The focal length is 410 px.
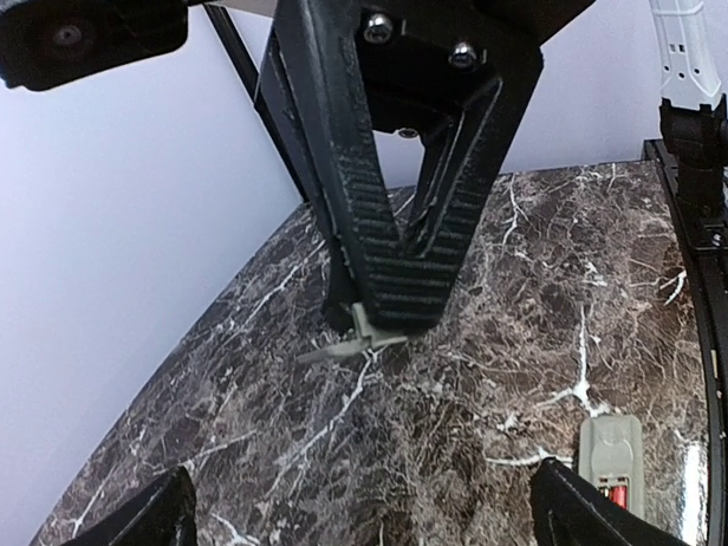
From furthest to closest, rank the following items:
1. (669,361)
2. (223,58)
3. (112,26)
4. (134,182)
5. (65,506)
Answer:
1. (223,58)
2. (134,182)
3. (65,506)
4. (669,361)
5. (112,26)

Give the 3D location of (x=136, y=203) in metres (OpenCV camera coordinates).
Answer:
(-0.382, -0.117, 0.603)

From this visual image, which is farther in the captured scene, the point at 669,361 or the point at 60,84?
the point at 669,361

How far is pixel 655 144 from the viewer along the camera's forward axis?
0.53 m

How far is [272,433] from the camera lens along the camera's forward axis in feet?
1.30

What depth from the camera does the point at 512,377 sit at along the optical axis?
34.1 centimetres

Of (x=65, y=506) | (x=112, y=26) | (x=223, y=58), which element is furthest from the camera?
(x=223, y=58)

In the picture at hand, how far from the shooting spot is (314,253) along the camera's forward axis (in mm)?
673

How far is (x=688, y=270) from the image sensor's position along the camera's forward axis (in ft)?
1.09

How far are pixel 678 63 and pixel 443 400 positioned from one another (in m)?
0.40

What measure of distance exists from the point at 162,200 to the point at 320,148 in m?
0.67

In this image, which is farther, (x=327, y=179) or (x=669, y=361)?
(x=669, y=361)

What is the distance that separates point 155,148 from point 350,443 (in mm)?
590

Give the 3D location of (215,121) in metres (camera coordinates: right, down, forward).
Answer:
(-0.299, -0.308, 0.744)

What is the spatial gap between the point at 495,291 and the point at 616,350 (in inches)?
6.16

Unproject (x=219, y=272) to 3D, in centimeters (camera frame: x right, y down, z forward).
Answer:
(-27.7, -0.1, 74.3)

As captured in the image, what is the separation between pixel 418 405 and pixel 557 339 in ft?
0.48

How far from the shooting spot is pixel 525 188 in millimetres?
579

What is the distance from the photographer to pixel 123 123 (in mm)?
575

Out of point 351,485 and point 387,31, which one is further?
point 351,485

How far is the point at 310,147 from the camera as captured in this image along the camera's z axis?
0.08m

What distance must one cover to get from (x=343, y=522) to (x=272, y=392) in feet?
0.64

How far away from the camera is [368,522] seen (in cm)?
28.2
